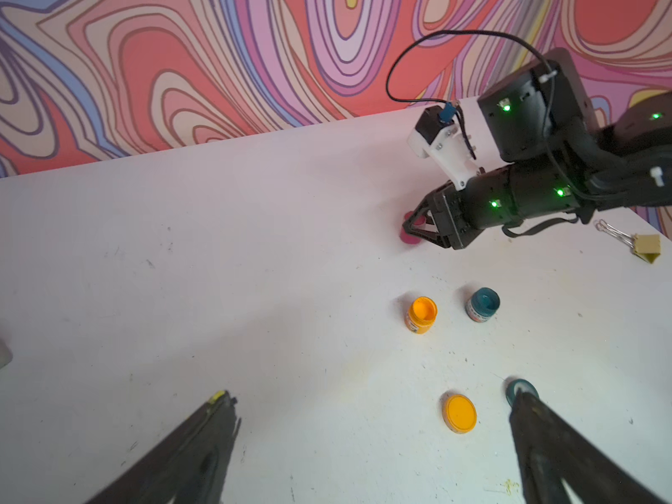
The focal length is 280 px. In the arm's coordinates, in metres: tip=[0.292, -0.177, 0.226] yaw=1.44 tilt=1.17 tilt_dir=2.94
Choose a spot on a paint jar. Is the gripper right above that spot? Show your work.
Paint jar: pixel (419, 317)
Spot straight below the gripper: (328, 465)
Gap right in the picture ≈ 0.093 m
Gap up in the picture ≈ 0.131 m
Picture right, in the arm's axes = (cos(yaw), sin(yaw)) = (cos(1.44), sin(1.44)) = (0.130, 0.991)
Picture up, in the arm's axes = (-sin(yaw), cos(yaw)) = (-0.991, 0.130)
Move = gap right × picture right + gap up × picture up = 0.093 × (0.130, 0.991) + 0.131 × (-0.991, 0.130) = (-0.118, 0.109) m
Target = tip + move = (0.292, -0.177) + (-0.118, 0.109) = (0.174, -0.068) m
Distance to move = √((-0.118)² + 0.109²) = 0.161 m
Lined up (within 0.02 m)? 0.161 ≥ 0.02, so no
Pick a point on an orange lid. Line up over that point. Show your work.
Orange lid: pixel (458, 408)
Spot straight below the gripper: (328, 465)
Gap right in the picture ≈ 0.129 m
Gap up in the picture ≈ 0.046 m
Picture right, in the arm's axes = (cos(yaw), sin(yaw)) = (cos(1.44), sin(1.44)) = (0.130, 0.991)
Picture up, in the arm's axes = (-sin(yaw), cos(yaw)) = (-0.991, 0.130)
Move = gap right × picture right + gap up × picture up = 0.129 × (0.130, 0.991) + 0.046 × (-0.991, 0.130) = (-0.029, 0.134) m
Target = tip + move = (0.292, -0.177) + (-0.029, 0.134) = (0.263, -0.043) m
Distance to move = √((-0.029)² + 0.134²) = 0.137 m
Lined up before moving (within 0.02 m)? 0.137 ≥ 0.02, so no
